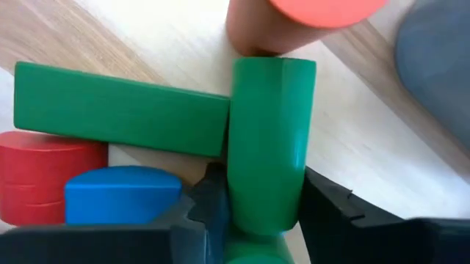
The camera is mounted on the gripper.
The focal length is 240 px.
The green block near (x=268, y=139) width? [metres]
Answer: Best guess: 0.028m.
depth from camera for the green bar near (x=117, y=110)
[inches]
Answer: That's 3.3in.
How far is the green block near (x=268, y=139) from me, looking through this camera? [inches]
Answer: I'd estimate 3.1in.
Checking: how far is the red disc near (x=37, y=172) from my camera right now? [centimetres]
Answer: 8.1cm or so.
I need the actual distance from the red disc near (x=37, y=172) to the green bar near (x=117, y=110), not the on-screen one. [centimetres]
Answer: The distance is about 3.5cm.
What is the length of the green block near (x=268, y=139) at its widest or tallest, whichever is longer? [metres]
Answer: Roughly 0.061m at its longest.
